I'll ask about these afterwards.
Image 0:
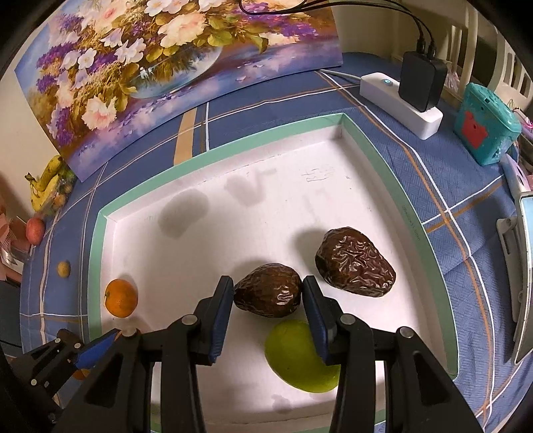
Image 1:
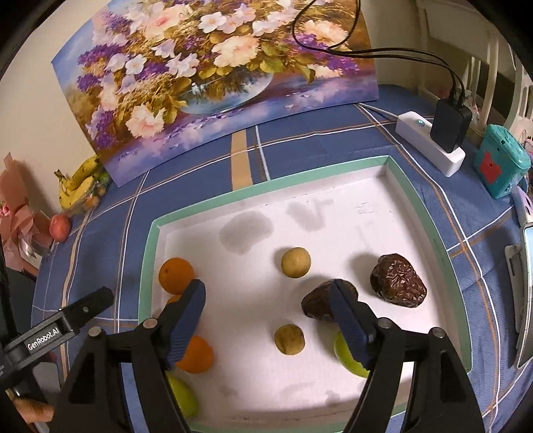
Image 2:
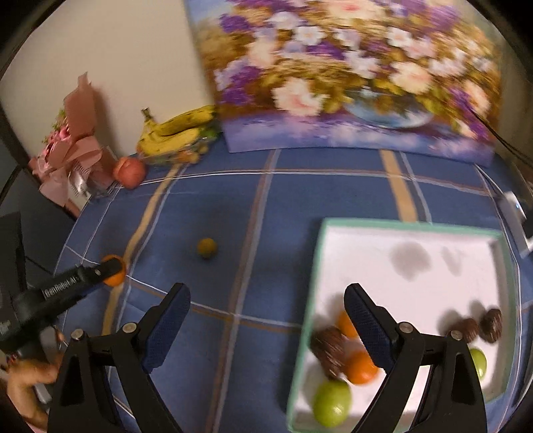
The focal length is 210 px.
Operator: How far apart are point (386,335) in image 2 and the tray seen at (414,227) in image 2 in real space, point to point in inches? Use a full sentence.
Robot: The distance separating point (386,335) in image 2 and the tray seen at (414,227) in image 2 is roughly 7.4 in.
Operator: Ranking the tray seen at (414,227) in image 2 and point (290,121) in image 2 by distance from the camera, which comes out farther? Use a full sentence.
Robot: Of the tray seen at (414,227) in image 2 and point (290,121) in image 2, the one with the larger depth is point (290,121) in image 2.
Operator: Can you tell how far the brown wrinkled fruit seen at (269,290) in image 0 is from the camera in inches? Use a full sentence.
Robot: The brown wrinkled fruit seen at (269,290) in image 0 appears at a camera distance of 4.3 in.
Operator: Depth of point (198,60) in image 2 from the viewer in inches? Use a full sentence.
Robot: From the lens, point (198,60) in image 2 is about 11.9 in away.
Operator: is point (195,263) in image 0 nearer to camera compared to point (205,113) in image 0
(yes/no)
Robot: Yes
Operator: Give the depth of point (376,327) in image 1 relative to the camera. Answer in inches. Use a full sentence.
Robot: From the lens, point (376,327) in image 1 is about 2.6 in away.
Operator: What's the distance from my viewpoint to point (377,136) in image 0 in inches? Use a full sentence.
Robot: The camera depth at point (377,136) in image 0 is 6.9 in.
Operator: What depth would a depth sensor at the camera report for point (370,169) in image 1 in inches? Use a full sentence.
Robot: Point (370,169) in image 1 appears at a camera distance of 7.8 in.
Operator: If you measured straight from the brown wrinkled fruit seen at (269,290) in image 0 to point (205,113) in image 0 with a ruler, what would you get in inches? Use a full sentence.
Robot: Going straight from the brown wrinkled fruit seen at (269,290) in image 0 to point (205,113) in image 0 covers 10.8 in.
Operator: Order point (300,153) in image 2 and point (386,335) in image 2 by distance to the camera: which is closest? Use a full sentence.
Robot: Of point (300,153) in image 2 and point (386,335) in image 2, the one in front from the camera's view is point (386,335) in image 2.
